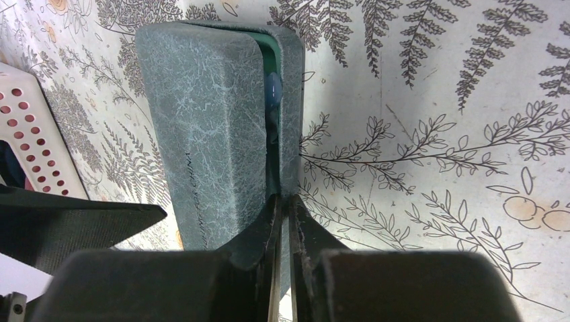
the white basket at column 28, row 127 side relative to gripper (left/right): Left
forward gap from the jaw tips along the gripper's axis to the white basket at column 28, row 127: 16 centimetres
